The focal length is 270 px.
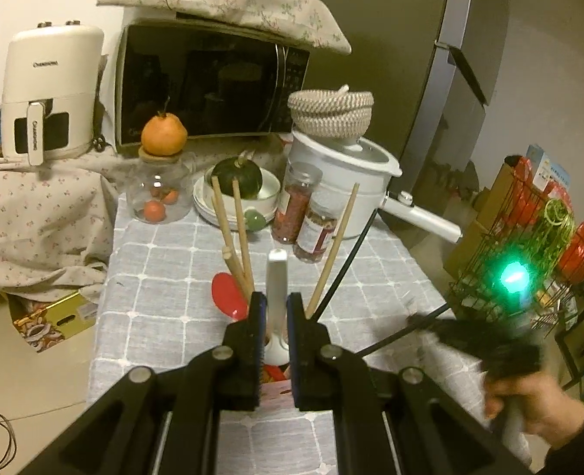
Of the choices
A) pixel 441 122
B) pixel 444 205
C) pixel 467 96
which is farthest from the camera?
pixel 444 205

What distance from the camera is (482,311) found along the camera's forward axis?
21.84 inches

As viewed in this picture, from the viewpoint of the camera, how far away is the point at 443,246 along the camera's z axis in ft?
4.481

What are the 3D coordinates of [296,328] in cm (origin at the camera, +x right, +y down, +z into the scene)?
(0.2, 3.4, 9.5)

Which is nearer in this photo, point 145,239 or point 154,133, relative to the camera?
point 154,133

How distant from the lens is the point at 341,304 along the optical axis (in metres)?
0.411

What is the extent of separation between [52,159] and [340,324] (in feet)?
2.006

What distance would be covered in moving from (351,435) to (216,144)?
2.098 ft

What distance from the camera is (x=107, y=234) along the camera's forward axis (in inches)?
18.15

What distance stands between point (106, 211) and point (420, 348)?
0.630 meters

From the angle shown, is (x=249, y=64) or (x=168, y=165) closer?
(x=168, y=165)

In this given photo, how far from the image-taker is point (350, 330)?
1.221 ft

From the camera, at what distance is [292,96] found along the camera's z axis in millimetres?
459

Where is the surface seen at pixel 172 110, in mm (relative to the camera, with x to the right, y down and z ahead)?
(-230, -248, 438)

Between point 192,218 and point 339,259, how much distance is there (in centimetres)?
29.1

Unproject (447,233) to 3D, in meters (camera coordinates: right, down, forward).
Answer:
(0.343, -0.008, 0.515)

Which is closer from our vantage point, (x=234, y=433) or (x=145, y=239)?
(x=234, y=433)

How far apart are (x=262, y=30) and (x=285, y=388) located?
61.7cm

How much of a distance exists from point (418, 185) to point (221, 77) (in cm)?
57.6

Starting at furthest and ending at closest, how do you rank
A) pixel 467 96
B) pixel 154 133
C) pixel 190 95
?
pixel 467 96, pixel 190 95, pixel 154 133

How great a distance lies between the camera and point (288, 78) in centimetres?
56.5

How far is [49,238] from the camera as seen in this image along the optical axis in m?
0.367

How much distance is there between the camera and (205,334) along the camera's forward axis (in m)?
0.307
